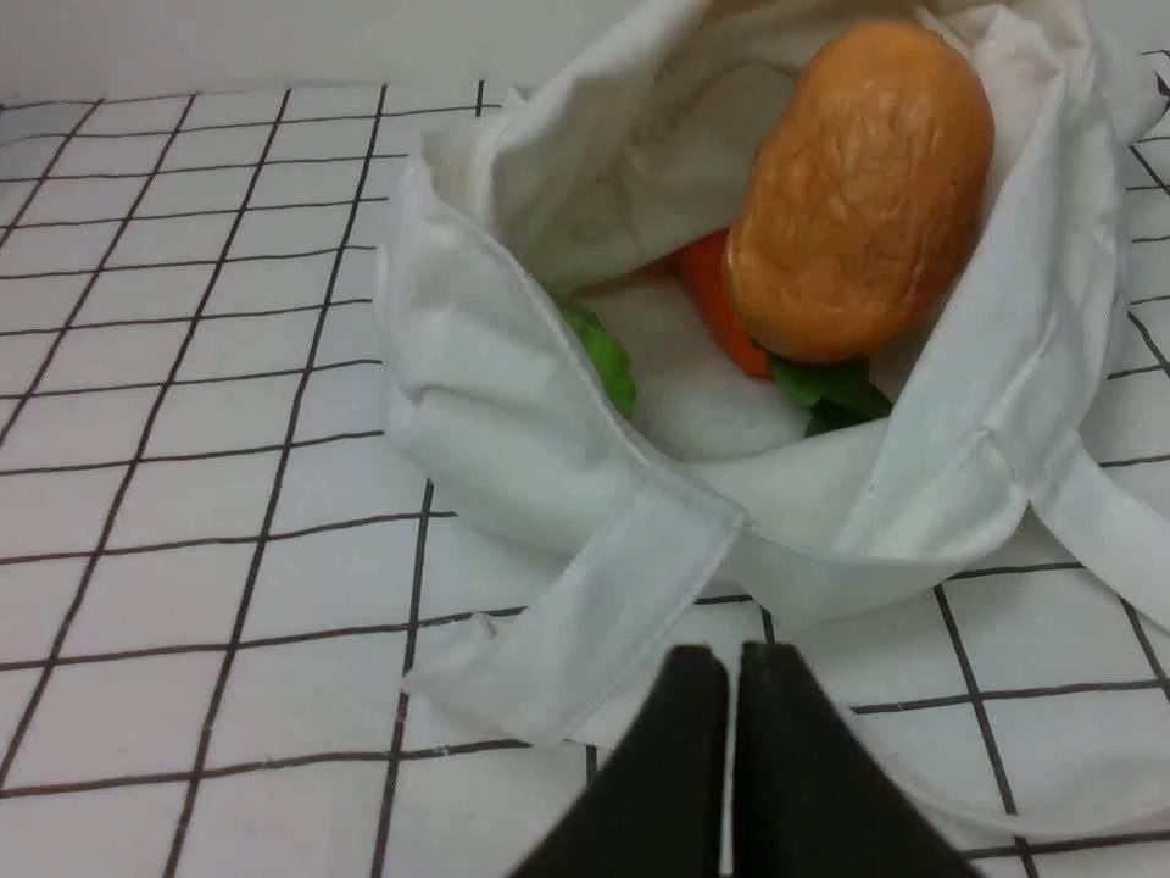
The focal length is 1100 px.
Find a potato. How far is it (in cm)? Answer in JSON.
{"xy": [861, 183], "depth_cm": 28.1}
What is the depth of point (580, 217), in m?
0.334
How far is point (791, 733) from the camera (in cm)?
9.4
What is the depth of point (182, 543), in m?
0.322
